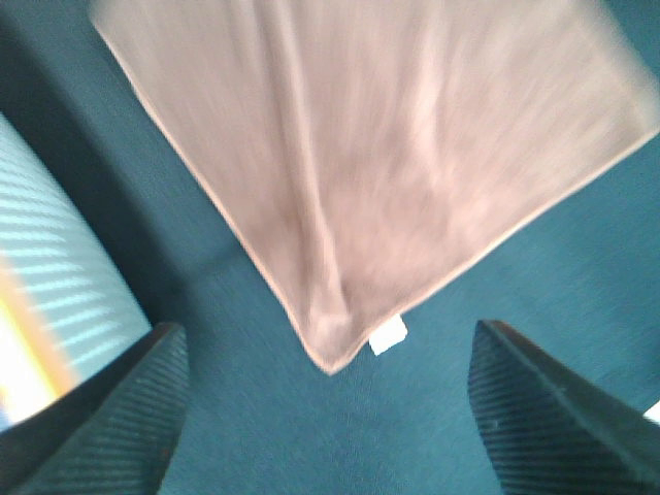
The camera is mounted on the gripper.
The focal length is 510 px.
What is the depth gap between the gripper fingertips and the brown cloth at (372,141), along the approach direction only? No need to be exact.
Roughly 12 inches ahead of the tips.
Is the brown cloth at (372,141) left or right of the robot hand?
It's right for the brown cloth at (372,141).
